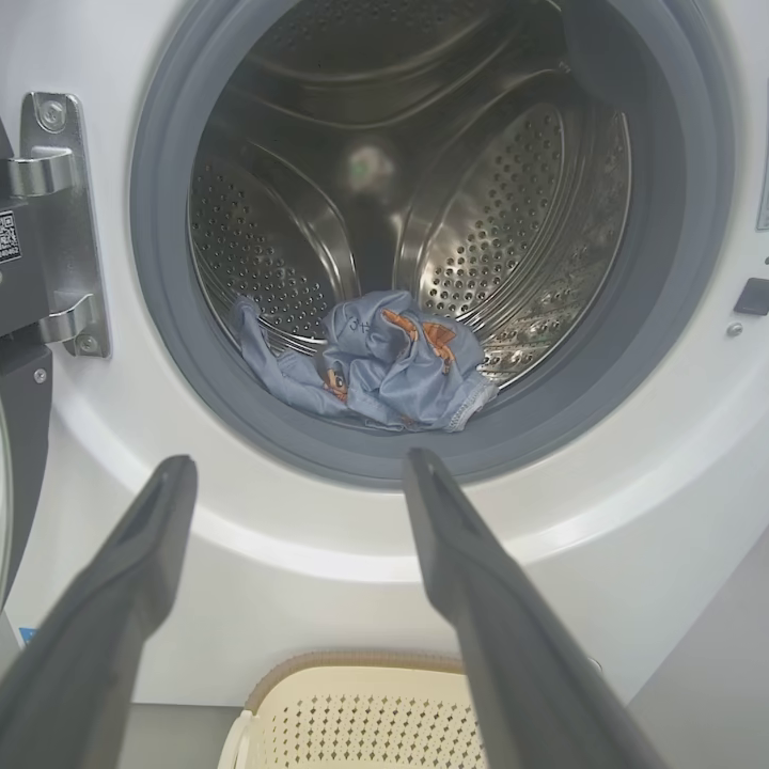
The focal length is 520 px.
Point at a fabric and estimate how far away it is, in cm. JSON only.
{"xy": [392, 377], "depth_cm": 41.6}
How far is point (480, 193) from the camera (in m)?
0.612
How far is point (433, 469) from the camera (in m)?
0.096
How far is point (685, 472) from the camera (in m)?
0.365
